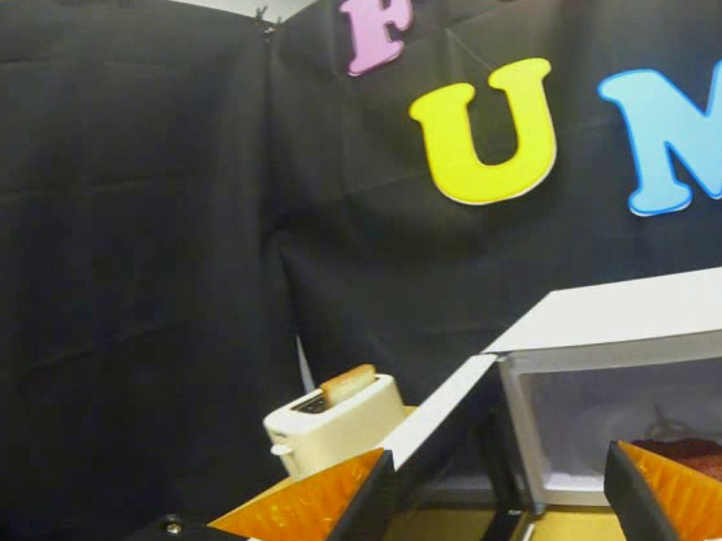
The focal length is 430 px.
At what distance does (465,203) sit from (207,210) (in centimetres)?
59.5

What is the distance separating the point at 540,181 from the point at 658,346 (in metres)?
0.55

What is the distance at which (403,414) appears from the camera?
63.2 cm

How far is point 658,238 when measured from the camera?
1.932 ft

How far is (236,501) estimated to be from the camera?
2.773 feet

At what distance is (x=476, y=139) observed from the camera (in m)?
0.79

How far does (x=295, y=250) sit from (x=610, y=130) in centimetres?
77.7

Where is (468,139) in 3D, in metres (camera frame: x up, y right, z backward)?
(0.305, 0.203, -0.804)

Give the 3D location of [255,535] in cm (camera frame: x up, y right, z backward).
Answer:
(-7.5, -3.4, -8.8)

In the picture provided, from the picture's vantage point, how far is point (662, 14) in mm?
513

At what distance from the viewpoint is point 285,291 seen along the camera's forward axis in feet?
3.55

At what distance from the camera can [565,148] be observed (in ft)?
2.24

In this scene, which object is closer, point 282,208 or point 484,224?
point 484,224

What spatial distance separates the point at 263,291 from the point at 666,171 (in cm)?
91.8

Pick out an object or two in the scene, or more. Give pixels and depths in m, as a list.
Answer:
- white toaster [331, 420]: 0.525 m

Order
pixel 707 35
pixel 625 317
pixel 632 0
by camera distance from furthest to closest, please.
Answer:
pixel 632 0, pixel 707 35, pixel 625 317

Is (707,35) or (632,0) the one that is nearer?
(707,35)

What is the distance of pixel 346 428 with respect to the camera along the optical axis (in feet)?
1.77
